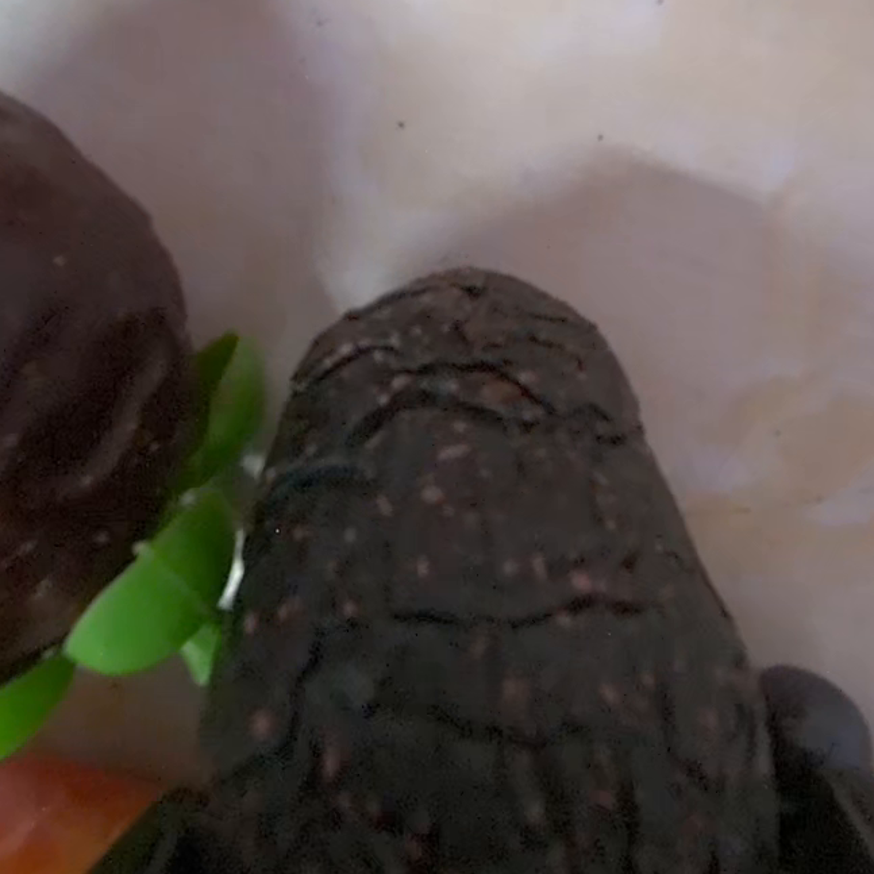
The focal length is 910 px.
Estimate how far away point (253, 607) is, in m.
0.078
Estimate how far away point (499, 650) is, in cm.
7.1
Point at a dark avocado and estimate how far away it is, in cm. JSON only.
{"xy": [486, 834], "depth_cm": 6.7}
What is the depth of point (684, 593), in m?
0.081
